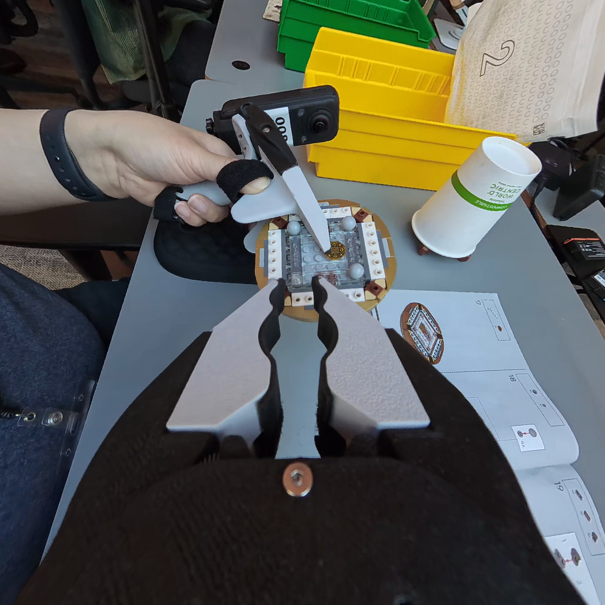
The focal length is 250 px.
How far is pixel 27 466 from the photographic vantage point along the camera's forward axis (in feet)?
0.581

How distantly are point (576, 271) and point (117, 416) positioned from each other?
0.605m

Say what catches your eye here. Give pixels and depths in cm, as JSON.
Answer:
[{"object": "paper bag", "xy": [523, 65], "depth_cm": 31.9}, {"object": "green bin", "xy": [343, 23], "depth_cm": 46.9}, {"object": "gold round tile", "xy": [335, 251], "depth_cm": 18.0}, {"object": "upturned paper cup", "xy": [471, 199], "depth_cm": 27.2}, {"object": "open instruction booklet", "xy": [475, 376], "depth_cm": 27.3}]

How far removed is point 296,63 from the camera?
0.523 meters

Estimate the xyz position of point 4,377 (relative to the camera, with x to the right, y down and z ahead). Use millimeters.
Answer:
(-208, 52, 177)

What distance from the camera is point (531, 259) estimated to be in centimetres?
37.7

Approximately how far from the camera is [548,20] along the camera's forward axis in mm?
298

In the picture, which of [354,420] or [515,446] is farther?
[515,446]

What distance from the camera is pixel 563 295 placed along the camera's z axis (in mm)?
353

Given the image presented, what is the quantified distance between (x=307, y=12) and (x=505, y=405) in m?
0.682

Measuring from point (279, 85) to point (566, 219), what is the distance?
1.859ft

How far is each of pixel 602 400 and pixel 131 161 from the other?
524mm

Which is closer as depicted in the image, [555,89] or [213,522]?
[213,522]

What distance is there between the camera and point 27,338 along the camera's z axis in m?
0.200

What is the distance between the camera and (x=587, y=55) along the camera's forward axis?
27.1 cm

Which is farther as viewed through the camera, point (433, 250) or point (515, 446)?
point (433, 250)

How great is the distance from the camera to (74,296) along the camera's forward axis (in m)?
0.346

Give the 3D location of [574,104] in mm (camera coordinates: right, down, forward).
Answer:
(302, -220, 281)
